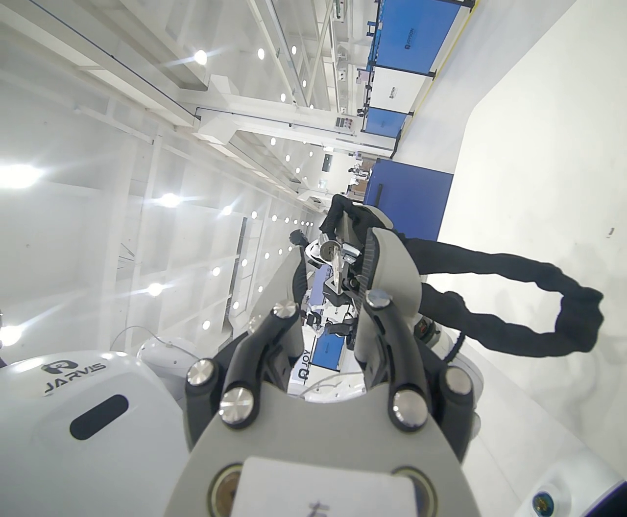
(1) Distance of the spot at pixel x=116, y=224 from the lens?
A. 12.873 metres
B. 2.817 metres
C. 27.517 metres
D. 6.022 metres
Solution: B. 2.817 metres
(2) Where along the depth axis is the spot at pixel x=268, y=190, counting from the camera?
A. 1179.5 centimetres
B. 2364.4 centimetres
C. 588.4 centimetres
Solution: C. 588.4 centimetres
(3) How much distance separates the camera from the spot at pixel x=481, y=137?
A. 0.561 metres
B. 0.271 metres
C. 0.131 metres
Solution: A. 0.561 metres
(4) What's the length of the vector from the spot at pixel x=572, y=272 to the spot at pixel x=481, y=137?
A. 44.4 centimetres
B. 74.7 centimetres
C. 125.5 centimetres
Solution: A. 44.4 centimetres
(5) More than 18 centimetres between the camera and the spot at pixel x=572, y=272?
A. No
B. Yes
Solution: B. Yes
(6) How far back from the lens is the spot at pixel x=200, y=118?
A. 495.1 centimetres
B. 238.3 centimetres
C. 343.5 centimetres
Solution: C. 343.5 centimetres
